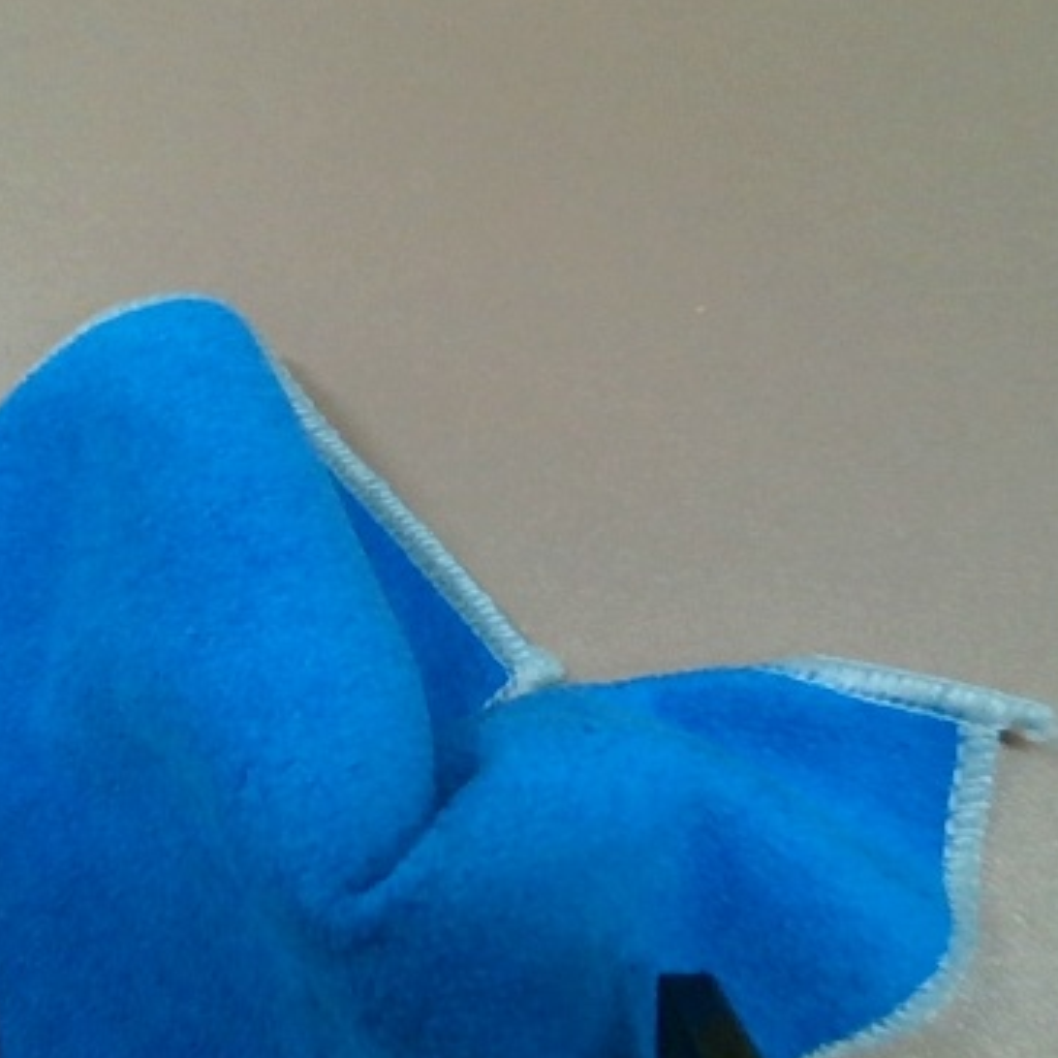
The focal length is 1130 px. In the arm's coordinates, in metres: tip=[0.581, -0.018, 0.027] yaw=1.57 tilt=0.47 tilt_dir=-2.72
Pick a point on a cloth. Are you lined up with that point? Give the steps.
Cloth: at (341, 899)
Spot straight below the gripper: (330, 992)
Offset right in the picture ~ 0.009 m
Offset up in the picture ~ 0.013 m
Picture right, in the arm's axes = (cos(yaw), sin(yaw)) = (cos(1.57), sin(1.57)) = (0.001, 1.000)
Picture up, in the arm's axes = (-sin(yaw), cos(yaw)) = (-1.000, 0.001)
Move = offset right * picture right + offset up * picture up = 0.009 * (0.001, 1.000) + 0.013 * (-1.000, 0.001) = (-0.013, 0.009) m
New position = tip + move = (0.581, -0.018) + (-0.013, 0.009) = (0.568, -0.009) m
Length of the move = sqrt((-0.013)**2 + 0.009**2) = 0.016 m
Lined up (within 0.02 m)? 0.016 < 0.02, so yes
